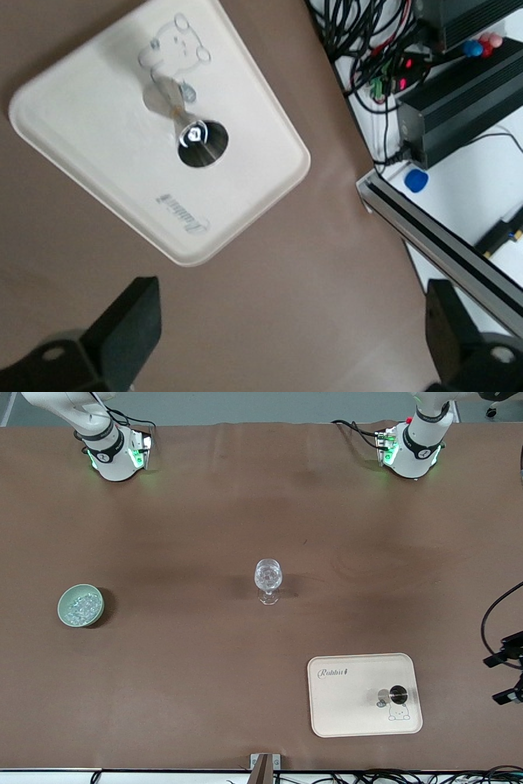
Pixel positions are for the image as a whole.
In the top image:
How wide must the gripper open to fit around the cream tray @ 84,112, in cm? 22.3cm
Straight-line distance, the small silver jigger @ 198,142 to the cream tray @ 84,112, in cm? 13.8cm
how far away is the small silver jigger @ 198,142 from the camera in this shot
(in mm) 380mm
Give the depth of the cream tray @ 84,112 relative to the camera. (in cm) 43.2cm
